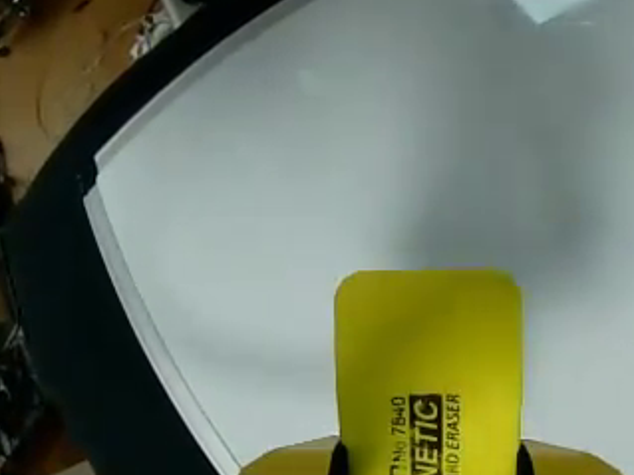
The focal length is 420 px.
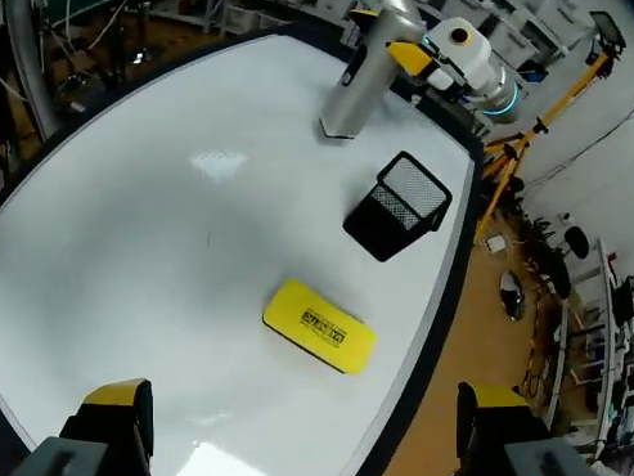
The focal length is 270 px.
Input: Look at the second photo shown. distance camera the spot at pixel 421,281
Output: Depth: 33.6 cm.
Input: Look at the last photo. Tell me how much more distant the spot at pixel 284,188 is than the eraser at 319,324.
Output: Estimated 8.8 cm.
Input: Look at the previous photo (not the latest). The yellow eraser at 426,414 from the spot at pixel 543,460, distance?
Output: My estimate is 2.9 cm.
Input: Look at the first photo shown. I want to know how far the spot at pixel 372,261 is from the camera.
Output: Looks like 21.3 cm.
